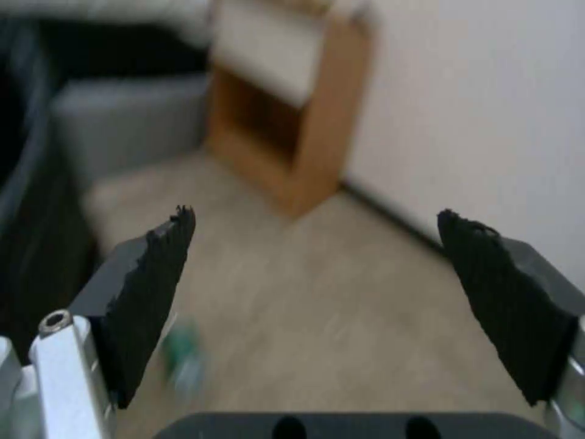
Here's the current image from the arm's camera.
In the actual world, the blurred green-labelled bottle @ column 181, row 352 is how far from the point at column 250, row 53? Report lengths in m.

0.604

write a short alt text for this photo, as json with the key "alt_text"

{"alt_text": "blurry view from a robot gripper over a beige floor, with furniture near a pale wall"}

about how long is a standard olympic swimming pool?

50 metres

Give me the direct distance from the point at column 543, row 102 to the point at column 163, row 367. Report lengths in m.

0.984

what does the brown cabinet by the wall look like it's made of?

wood or wood-look board

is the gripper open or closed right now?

the gripper is open.

